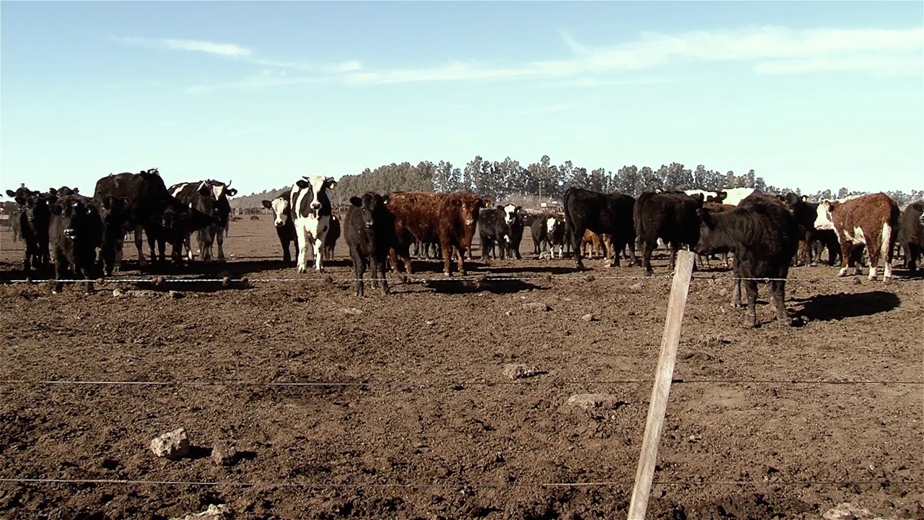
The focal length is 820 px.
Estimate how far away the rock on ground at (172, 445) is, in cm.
614.1
